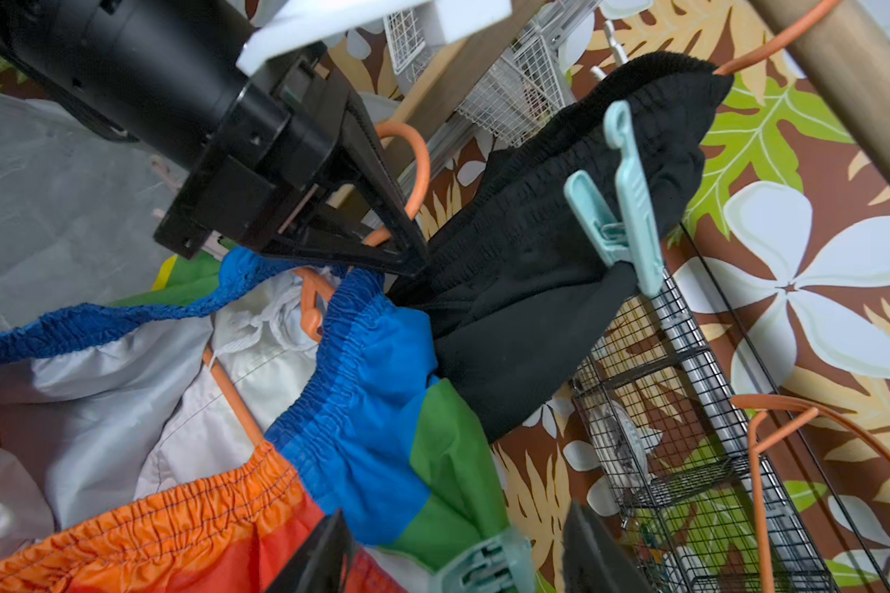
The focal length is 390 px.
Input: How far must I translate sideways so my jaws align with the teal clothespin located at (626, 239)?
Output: right: 67 mm
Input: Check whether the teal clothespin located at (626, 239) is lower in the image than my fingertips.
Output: no
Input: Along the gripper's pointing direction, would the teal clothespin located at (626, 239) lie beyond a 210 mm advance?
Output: no
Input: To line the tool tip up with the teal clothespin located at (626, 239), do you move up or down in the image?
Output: up
